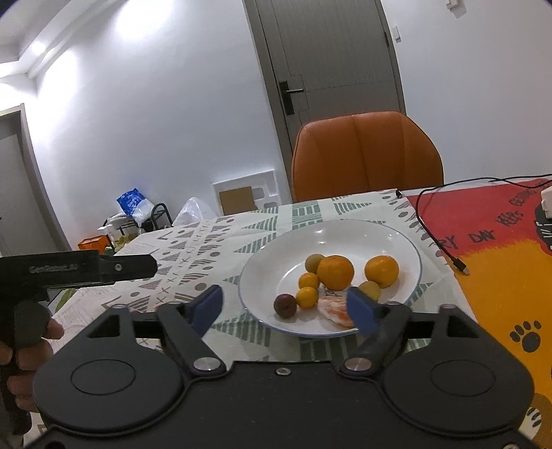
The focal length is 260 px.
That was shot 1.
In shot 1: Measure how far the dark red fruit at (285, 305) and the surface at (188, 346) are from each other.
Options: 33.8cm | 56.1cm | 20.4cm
20.4cm
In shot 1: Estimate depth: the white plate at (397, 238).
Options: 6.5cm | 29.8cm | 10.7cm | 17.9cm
29.8cm
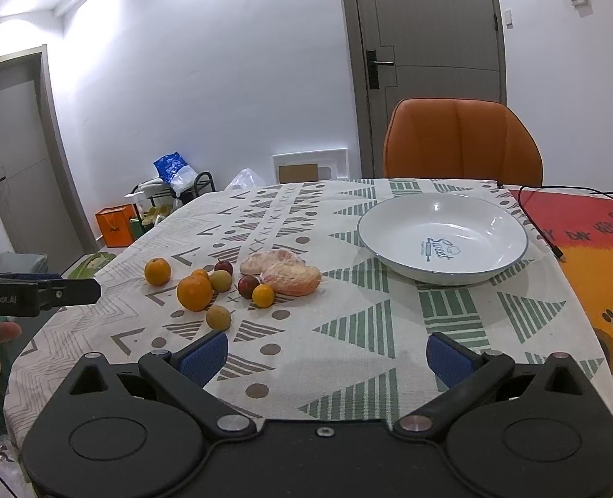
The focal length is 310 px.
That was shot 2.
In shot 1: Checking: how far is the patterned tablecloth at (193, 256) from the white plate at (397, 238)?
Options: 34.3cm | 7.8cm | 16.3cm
34.3cm
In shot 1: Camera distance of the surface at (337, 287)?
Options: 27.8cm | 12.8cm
27.8cm
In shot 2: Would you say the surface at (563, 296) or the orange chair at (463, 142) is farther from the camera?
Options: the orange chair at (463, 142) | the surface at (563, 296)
the orange chair at (463, 142)
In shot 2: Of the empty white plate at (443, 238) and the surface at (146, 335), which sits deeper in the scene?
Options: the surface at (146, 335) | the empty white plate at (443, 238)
the empty white plate at (443, 238)
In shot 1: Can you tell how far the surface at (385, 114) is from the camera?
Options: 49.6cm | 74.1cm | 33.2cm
74.1cm
